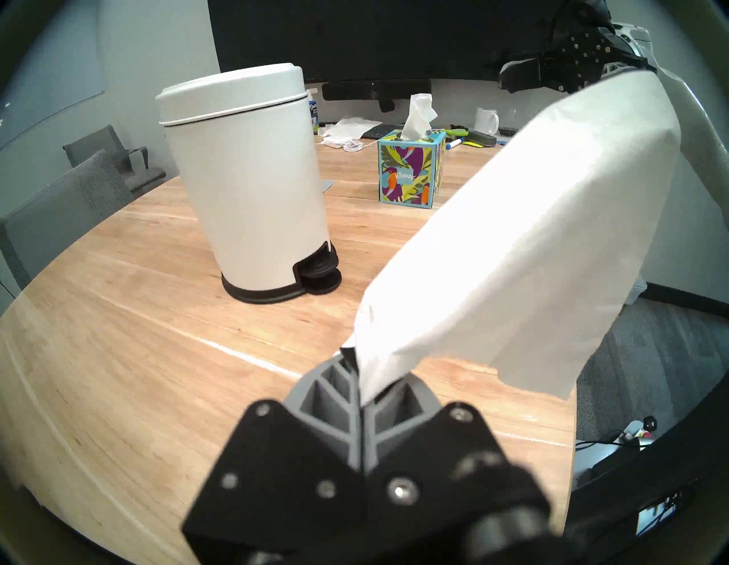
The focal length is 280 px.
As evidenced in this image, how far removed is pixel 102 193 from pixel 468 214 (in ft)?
3.494

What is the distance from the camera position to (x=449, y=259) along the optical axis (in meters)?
0.084

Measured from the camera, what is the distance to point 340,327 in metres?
0.338

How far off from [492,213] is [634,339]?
168.4 centimetres

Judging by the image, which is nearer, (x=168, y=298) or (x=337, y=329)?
(x=337, y=329)

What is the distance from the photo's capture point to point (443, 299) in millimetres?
82

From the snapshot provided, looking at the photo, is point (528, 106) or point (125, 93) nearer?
point (528, 106)

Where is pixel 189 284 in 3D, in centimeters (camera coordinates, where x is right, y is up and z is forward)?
(-27.4, -0.7, 41.7)

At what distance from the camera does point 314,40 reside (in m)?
1.007

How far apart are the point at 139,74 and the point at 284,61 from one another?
4.239 ft

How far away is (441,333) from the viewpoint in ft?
0.273

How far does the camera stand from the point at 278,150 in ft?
0.902

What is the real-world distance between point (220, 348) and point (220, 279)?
0.469 feet

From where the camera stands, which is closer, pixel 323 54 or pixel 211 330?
pixel 211 330

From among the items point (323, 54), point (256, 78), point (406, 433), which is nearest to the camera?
point (406, 433)

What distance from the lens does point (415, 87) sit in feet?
3.309

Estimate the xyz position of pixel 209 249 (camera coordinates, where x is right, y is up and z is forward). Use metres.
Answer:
(-0.284, 0.058, 0.493)

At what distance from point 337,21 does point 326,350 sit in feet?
4.149

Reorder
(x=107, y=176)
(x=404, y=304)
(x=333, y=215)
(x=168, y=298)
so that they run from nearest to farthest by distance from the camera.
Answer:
(x=404, y=304) → (x=168, y=298) → (x=333, y=215) → (x=107, y=176)

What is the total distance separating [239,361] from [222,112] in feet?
0.842

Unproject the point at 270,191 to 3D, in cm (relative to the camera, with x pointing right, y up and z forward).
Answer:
(-10.0, 9.6, 29.2)

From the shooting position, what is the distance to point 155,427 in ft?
0.804

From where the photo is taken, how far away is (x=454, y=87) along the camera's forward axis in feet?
3.452
